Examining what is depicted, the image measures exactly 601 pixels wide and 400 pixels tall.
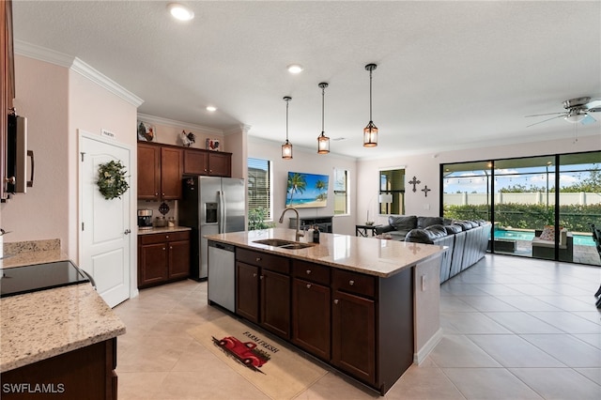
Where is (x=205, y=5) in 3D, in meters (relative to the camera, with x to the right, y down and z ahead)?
(-0.66, -1.36, 1.98)

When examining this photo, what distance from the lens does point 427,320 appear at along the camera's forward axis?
8.20 feet

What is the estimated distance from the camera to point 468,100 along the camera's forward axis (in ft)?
12.7

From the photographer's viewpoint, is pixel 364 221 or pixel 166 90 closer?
pixel 166 90

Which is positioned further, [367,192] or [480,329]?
[367,192]

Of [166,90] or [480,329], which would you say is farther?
[166,90]

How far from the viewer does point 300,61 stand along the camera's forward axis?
2760 mm

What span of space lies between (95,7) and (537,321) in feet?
16.3

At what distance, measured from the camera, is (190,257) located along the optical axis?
4727 millimetres

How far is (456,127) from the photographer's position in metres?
5.26

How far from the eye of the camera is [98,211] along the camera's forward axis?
3.22 metres

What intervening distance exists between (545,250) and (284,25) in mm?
7150

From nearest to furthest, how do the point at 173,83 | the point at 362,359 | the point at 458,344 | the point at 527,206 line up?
the point at 362,359 → the point at 458,344 → the point at 173,83 → the point at 527,206

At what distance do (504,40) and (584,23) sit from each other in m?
0.50

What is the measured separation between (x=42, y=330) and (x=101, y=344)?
8.2 inches

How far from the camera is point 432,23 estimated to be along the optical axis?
85.7 inches

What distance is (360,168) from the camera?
916 centimetres

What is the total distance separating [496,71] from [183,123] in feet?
15.0

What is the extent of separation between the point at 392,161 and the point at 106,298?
751 cm

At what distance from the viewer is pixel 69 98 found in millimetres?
2771

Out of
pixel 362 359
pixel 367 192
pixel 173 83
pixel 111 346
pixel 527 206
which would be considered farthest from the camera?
pixel 367 192

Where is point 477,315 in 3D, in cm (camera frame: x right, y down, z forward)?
(203, 133, 324)

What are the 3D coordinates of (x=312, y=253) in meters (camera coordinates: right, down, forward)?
(0.10, 0.46, 2.41)
